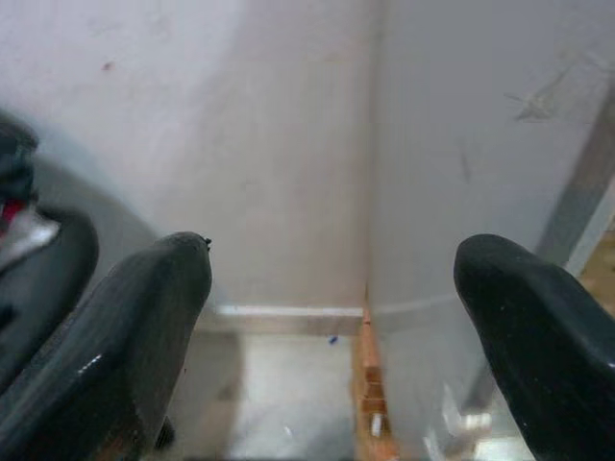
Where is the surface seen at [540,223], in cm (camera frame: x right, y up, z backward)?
(10.3, 0.3, -16.9)

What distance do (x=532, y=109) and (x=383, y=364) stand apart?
0.542m

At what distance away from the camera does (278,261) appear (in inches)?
31.83

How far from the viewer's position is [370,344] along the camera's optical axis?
2.405 feet

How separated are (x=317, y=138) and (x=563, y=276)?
0.572 metres

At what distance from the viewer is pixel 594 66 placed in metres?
0.133

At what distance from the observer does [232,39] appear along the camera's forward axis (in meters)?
0.534

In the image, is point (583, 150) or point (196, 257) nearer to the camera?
point (196, 257)

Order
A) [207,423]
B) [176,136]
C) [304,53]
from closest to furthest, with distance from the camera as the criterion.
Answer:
[304,53] → [176,136] → [207,423]

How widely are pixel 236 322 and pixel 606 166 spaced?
2.828ft

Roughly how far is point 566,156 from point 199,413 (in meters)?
0.862

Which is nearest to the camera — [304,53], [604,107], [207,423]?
[604,107]

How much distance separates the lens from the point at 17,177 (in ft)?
1.751

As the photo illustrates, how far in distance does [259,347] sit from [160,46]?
2.179 feet

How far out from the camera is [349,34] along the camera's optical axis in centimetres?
51.6

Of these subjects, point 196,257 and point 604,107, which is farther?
point 604,107

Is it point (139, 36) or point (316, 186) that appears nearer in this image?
point (139, 36)

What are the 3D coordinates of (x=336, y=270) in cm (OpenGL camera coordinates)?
(6.2, -8.5, -81.7)

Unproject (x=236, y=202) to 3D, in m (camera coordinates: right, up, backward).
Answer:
(-0.129, 0.051, -0.716)

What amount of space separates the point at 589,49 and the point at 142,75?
0.581m

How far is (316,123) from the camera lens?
1.981 ft

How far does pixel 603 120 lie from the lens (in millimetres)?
136

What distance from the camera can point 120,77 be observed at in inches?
22.69
